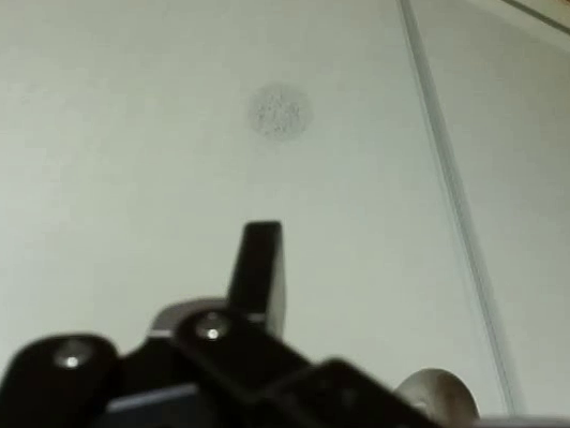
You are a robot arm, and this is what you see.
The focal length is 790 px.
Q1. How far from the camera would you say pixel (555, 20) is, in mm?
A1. roughly 1214 mm

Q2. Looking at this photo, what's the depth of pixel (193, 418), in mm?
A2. roughly 118 mm

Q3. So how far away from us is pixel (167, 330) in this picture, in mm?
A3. roughly 121 mm

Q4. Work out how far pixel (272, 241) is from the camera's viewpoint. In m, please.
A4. roughly 0.149 m

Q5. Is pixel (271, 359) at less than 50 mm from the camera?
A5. no

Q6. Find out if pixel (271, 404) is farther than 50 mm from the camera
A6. yes

